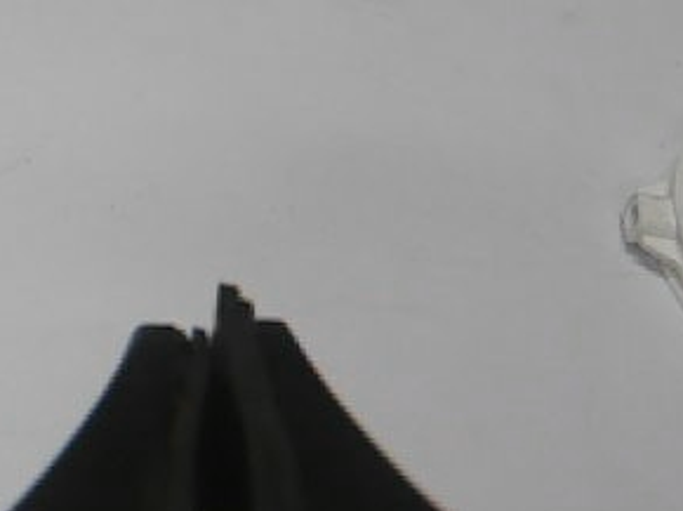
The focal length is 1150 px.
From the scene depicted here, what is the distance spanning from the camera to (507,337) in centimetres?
39.4

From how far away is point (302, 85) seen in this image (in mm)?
437

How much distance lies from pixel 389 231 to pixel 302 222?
0.03 meters

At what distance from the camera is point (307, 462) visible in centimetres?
9.4

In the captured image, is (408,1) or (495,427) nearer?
(495,427)

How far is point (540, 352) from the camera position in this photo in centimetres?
39.3

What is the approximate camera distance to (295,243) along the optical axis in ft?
1.30

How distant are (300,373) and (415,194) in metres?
0.31

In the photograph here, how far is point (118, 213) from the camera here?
15.33 inches

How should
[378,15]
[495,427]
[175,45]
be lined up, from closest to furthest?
1. [495,427]
2. [175,45]
3. [378,15]

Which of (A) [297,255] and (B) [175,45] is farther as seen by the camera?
(B) [175,45]

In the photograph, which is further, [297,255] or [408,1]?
[408,1]

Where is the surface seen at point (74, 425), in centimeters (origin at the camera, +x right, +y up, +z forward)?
(-8.0, -5.1, 34.6)

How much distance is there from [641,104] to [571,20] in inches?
1.89

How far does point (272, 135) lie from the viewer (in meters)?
0.42

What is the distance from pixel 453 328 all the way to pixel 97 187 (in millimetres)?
129

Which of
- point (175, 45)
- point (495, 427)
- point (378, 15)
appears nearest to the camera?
point (495, 427)

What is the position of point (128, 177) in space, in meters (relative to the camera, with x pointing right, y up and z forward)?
(-0.074, 0.027, 0.398)

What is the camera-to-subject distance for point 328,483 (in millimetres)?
90

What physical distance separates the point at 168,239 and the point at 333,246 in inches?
2.23

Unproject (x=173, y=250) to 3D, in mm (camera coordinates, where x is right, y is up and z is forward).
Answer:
(-56, 1, 386)

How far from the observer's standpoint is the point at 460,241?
1.350 ft
